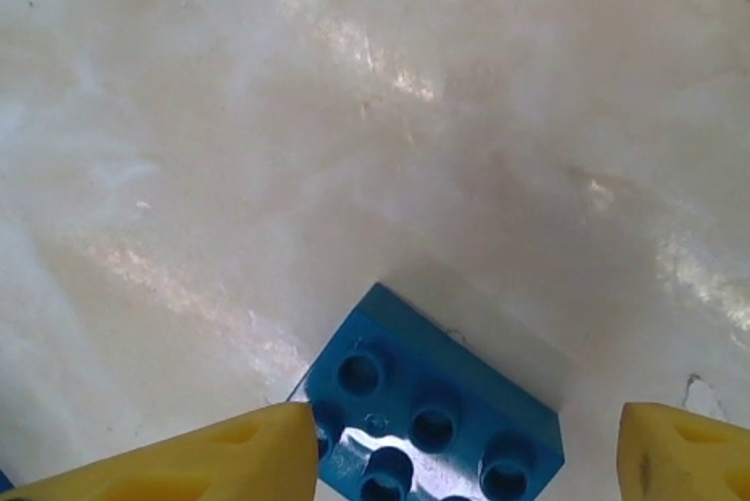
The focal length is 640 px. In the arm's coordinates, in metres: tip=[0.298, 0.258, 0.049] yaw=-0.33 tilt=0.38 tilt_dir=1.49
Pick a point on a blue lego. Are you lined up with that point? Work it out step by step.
Blue lego: pixel (433, 442)
Going straight down, the gripper lands at: (479, 376)
Gap right in the image ≈ -0.008 m
Gap up in the image ≈ -0.011 m
Image right, in the arm's axes = (cos(yaw), sin(yaw)) = (cos(-0.33), sin(-0.33)) = (0.946, -0.324)
Image up, in the arm's axes = (-sin(yaw), cos(yaw)) = (0.324, 0.946)
Move = gap right * image right + gap up * image up = -0.008 * (0.946, -0.324) + (-0.011) * (0.324, 0.946) = (-0.011, -0.008) m
New position = tip + move = (0.298, 0.258) + (-0.011, -0.008) = (0.287, 0.250) m
Distance to move = sqrt((-0.011)^2 + (-0.008)^2) = 0.014 m
Lined up (within 0.02 m)? 0.014 < 0.02, so yes
